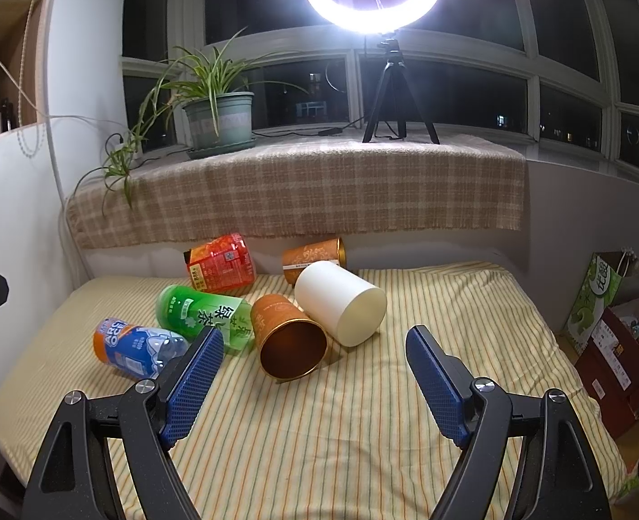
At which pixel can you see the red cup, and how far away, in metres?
(220, 266), 0.379 metres

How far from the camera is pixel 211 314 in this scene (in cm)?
29.2

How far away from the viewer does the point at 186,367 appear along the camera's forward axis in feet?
0.27

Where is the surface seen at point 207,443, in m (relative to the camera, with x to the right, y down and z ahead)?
(-0.104, 0.172, 0.203)

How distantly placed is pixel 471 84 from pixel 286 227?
1.12 meters

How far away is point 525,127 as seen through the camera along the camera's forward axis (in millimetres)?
963

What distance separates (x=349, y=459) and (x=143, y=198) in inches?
19.85

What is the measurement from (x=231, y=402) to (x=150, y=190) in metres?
0.38

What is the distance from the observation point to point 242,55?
0.89m

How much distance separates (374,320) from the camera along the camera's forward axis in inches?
12.32

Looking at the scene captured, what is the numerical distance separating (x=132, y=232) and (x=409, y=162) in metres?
0.52

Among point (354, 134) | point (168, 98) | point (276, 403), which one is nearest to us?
point (276, 403)

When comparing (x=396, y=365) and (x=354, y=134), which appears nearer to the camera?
(x=396, y=365)

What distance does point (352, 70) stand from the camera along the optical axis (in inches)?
36.42

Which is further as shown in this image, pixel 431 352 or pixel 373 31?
pixel 373 31

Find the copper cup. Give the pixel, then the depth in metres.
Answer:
[290, 338], 0.305 metres

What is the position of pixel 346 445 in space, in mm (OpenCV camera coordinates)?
(24, 161, 203)

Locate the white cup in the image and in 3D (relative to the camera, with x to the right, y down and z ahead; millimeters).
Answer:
(340, 308), at (22, 49, 279)

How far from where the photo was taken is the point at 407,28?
2.616ft

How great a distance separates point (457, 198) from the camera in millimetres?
397
